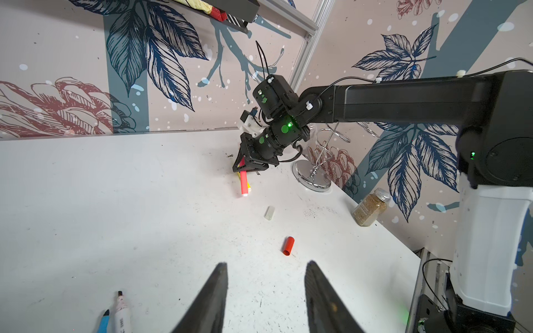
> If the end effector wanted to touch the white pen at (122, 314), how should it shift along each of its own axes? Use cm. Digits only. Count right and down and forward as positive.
-17.8, +17.5, +6.6
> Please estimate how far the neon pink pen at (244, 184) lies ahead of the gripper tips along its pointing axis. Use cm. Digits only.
33.8
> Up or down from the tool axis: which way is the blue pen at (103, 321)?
down
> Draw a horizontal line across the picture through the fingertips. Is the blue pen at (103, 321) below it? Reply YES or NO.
YES
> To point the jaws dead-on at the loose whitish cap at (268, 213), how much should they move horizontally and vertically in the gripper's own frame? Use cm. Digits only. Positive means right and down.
+0.9, +22.9
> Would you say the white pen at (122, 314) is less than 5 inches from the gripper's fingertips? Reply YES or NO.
NO
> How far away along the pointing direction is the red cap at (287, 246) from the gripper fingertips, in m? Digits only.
0.225
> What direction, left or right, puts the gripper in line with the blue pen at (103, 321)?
left
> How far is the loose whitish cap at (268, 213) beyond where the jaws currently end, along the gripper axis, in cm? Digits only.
30.3
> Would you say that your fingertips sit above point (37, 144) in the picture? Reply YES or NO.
NO
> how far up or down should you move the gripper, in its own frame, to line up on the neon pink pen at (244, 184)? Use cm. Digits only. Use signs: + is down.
+17.3
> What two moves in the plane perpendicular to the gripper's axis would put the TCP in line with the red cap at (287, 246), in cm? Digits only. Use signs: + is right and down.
+4.9, +24.8
